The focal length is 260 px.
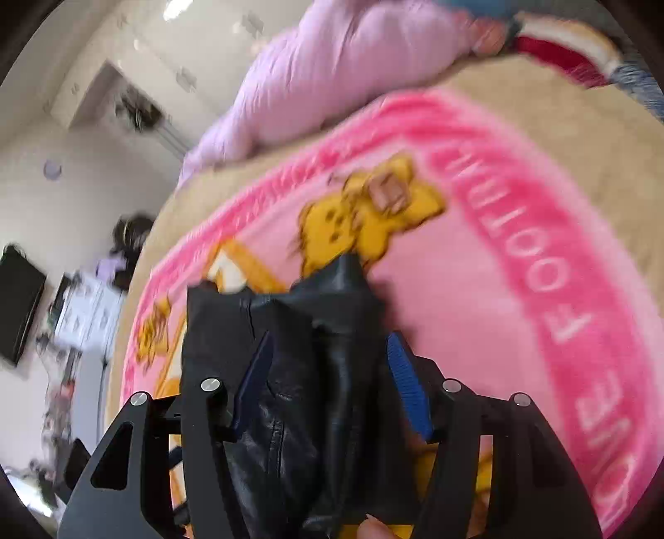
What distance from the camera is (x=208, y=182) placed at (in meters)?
0.982

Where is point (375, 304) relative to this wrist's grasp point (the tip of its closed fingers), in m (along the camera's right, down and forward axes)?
(0.039, -0.008, 0.089)

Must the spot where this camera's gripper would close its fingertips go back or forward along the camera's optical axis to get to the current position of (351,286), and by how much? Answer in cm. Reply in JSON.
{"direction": "forward", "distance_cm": 10.4}

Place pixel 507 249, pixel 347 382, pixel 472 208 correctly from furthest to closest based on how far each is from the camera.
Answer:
pixel 472 208 > pixel 507 249 > pixel 347 382

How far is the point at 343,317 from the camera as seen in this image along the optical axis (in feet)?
0.671

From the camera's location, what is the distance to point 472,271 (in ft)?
0.690

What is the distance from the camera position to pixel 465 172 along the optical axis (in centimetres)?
26.4

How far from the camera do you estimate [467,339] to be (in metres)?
0.186

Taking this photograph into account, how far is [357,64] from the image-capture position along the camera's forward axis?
41.9cm

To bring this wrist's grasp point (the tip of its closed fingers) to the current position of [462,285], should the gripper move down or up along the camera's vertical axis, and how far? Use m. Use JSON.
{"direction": "up", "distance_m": 0.024}

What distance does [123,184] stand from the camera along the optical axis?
82.46 inches

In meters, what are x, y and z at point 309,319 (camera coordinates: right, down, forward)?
(-0.017, 0.038, 0.209)

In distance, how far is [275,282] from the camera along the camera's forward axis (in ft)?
1.192

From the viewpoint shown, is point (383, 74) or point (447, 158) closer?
point (447, 158)

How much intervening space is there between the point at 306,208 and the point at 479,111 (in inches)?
13.29

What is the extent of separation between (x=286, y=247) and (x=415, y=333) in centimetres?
24.3

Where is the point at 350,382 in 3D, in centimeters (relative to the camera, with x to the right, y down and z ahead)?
(1.5, 7.8, 16.9)

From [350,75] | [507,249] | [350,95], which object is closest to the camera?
[507,249]

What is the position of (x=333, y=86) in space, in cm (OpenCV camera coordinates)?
(0.8, -41.8, 46.3)

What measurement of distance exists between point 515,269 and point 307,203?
1.064ft

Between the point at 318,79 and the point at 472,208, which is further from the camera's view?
the point at 318,79

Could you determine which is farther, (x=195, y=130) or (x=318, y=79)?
(x=195, y=130)

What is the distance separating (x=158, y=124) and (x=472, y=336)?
349.9cm

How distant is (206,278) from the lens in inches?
19.28

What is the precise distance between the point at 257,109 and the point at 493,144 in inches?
21.90

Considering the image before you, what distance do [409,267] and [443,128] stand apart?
9.74 inches

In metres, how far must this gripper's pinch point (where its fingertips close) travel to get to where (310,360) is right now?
0.062
